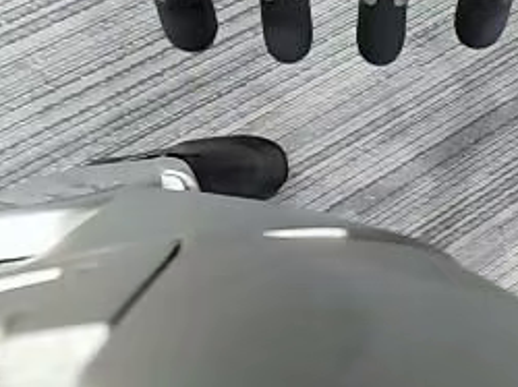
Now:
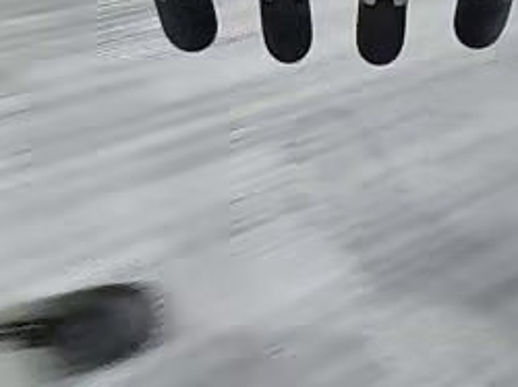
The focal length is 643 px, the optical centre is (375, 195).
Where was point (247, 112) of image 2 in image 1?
out of view
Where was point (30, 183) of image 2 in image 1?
out of view
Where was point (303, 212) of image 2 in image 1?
out of view
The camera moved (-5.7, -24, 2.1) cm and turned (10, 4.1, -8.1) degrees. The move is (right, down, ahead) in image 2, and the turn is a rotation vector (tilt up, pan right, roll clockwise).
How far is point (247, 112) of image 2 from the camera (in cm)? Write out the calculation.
In image 1: out of view, so can't triangulate
Depth ≈ 62.5 cm
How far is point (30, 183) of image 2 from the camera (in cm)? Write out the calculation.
In image 1: out of view, so can't triangulate
Depth ≈ 54.3 cm
